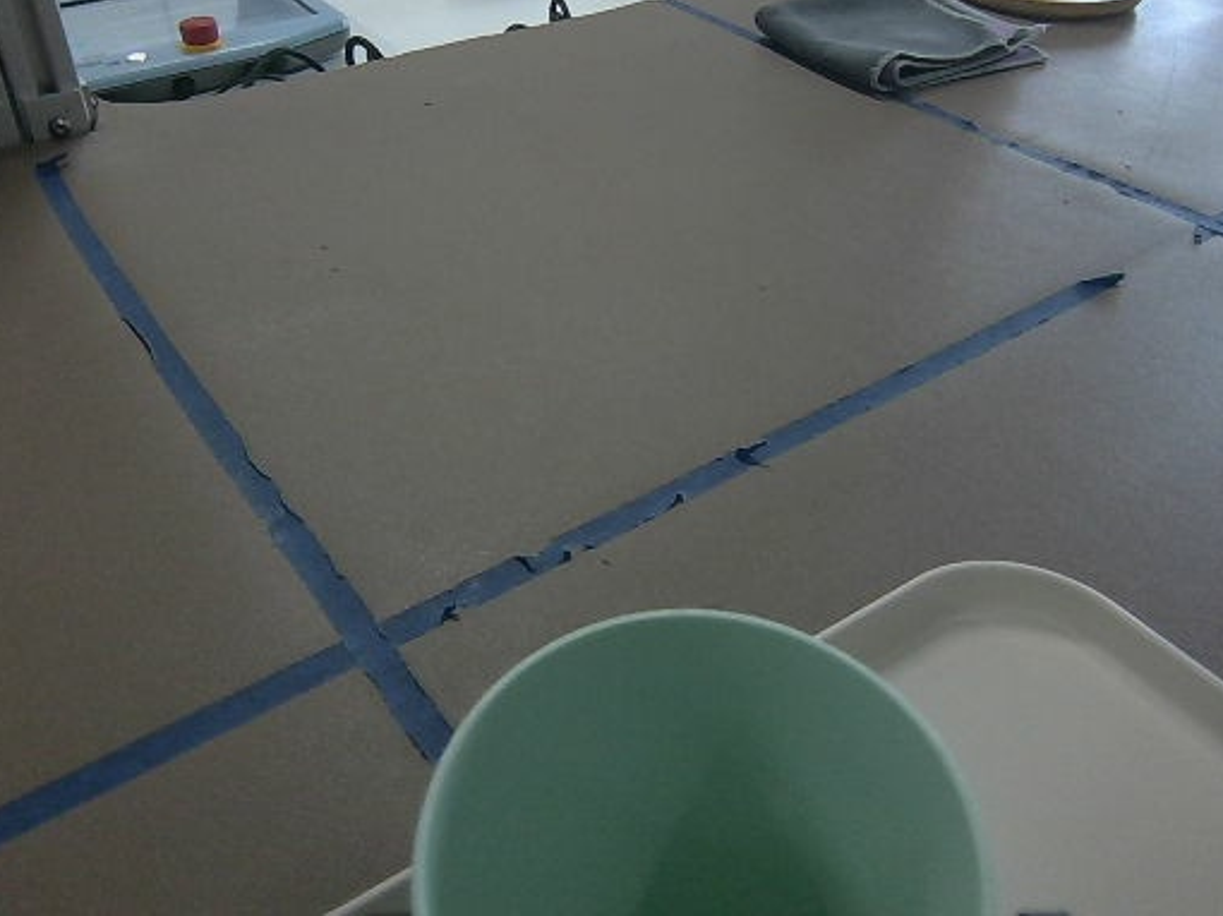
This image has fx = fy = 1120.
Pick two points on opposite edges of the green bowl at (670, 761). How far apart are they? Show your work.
Actual span ≈ 7.5 cm
Edge pixels: (440, 763), (950, 763)
Span in pixels = 950 − 440 = 510 px
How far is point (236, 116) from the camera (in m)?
0.572
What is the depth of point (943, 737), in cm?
26.3
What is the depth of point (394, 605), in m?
0.298
